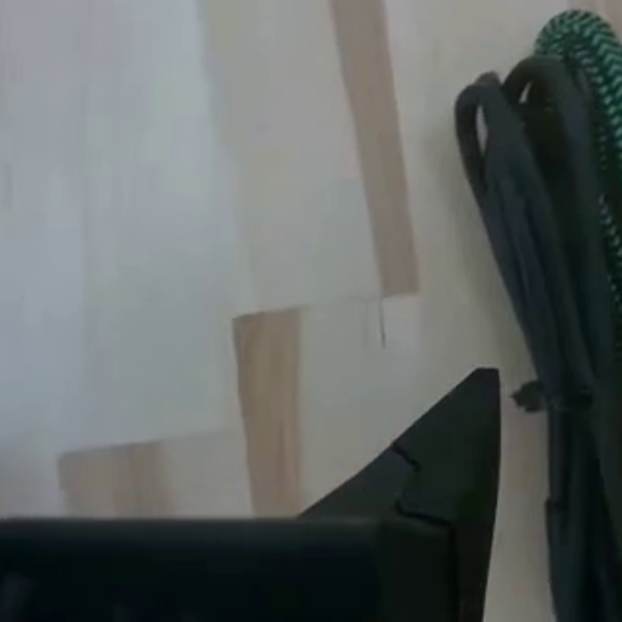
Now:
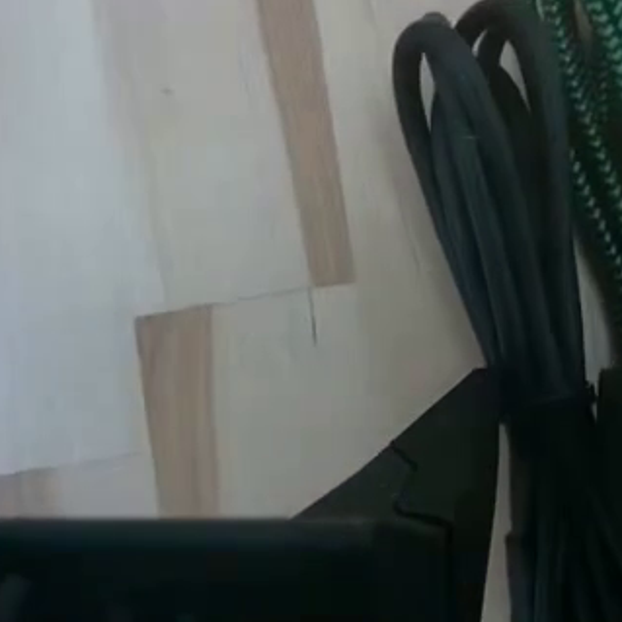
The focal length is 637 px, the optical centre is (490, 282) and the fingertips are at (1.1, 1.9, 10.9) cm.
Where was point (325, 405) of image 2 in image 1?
[391, 396]
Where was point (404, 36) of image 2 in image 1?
[463, 94]
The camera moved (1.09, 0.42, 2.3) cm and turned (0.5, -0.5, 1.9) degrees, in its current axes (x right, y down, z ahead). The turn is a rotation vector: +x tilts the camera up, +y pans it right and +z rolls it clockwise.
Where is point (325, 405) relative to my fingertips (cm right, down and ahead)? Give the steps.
Match in image 1: (391, 396)
Lens distortion: small
With the camera's turn undone = (391, 396) rotated by (-0.5, 0.5, -1.9) degrees = (400, 405)
Shift in x = 400 - 325 = 75 px
Pixels from centre = 400 - 490 = -90 px
Depth = (focal length * move right - pixels from centre * move ahead) / shift = (637 * 1.09 - (-90) * 2.3) / 75 = (694.33 - (-207)) / 75 = 901.33 / 75 = 12.0 cm
Right of the camera = (x - centre x) * depth / focal length = (325 - 490) * 12.0 / 637 = -3.1 cm
Down from the camera = (y - centre y) * depth / focal length = (405 - 282) * 12.0 / 637 = 2.3 cm
From the fingertips = (right, down, depth) - fingertips = (-3.1, 2.3, 12.0) - (1.1, 1.9, 10.9) = (-4.2, 0.4, 1.1) cm
Would the fingertips close on that exact spot? maybe
